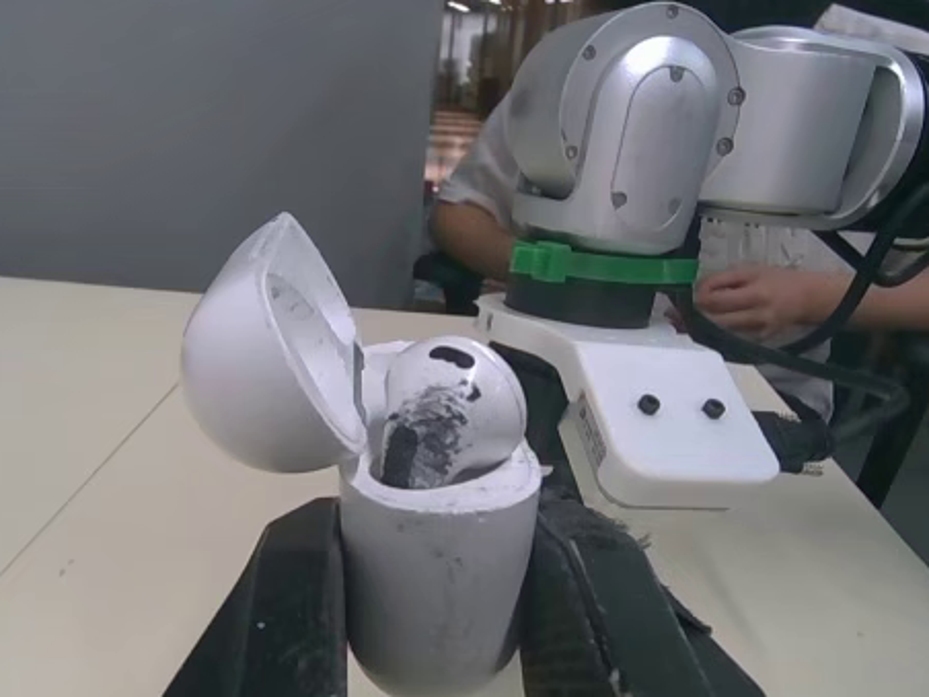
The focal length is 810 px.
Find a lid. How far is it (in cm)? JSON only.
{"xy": [270, 348], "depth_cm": 7.4}
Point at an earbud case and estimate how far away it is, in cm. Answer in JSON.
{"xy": [284, 389], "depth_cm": 7.5}
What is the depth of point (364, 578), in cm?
8.0
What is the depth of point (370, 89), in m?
0.802
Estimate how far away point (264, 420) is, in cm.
7.7
